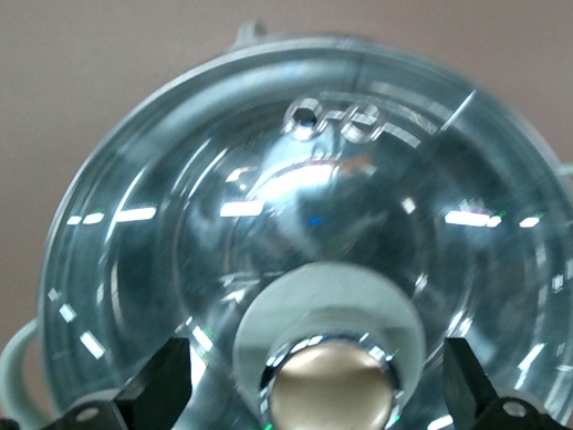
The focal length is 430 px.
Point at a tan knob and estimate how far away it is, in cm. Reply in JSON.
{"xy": [325, 401], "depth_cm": 13.3}
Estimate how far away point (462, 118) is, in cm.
20.9
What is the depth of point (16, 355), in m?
0.195
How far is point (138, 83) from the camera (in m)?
0.298
